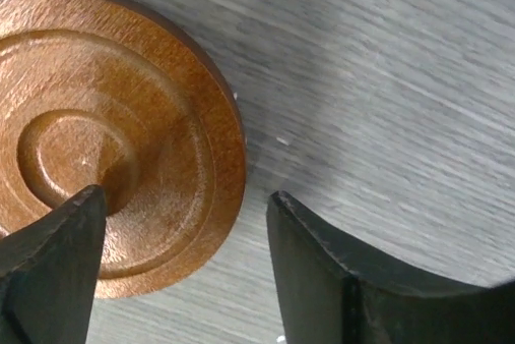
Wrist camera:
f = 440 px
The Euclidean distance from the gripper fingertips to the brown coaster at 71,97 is 5.0 centimetres.
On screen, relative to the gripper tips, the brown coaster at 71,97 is higher.
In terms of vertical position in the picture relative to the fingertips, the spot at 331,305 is further down.
